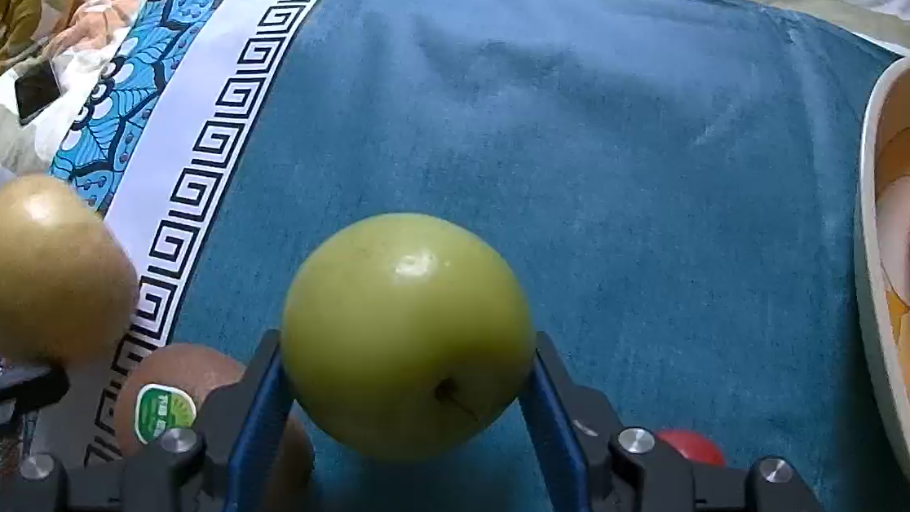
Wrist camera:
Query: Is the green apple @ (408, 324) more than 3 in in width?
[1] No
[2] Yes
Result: [1]
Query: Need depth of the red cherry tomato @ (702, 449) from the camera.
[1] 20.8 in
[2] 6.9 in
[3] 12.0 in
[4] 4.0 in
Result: [4]
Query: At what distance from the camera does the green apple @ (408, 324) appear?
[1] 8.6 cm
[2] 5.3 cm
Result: [1]
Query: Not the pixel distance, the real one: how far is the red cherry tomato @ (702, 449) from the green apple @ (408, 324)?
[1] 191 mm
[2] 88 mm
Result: [2]
